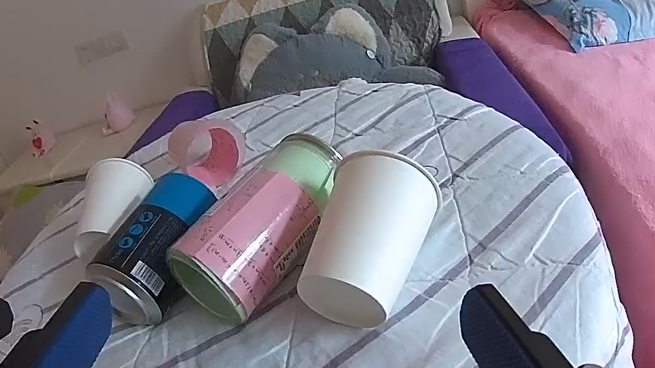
What's the biggest dimension of the white paper cup at column 383, row 205?
Answer: 10.4 cm
how wide the white paper cup at column 383, row 205 is?
Answer: 5.8 cm
Report the point-to-point distance between the white paper cup at column 383, row 205 and the blue-and-black can at column 139, row 281.
Answer: 16.0 cm
